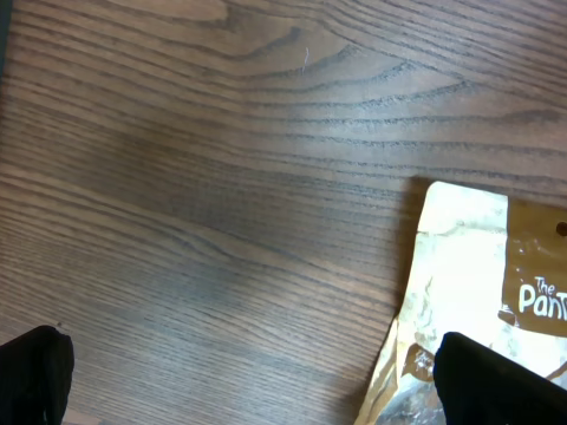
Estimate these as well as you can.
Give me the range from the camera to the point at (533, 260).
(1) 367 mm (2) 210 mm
2
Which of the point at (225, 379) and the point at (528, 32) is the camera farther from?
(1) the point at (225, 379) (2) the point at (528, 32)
1
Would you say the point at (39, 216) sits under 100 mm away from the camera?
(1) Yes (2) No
2
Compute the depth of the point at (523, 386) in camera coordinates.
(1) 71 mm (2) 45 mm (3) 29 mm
1
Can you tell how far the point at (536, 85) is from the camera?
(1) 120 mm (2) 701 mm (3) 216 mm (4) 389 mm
3
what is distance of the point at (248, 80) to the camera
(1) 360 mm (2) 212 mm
2
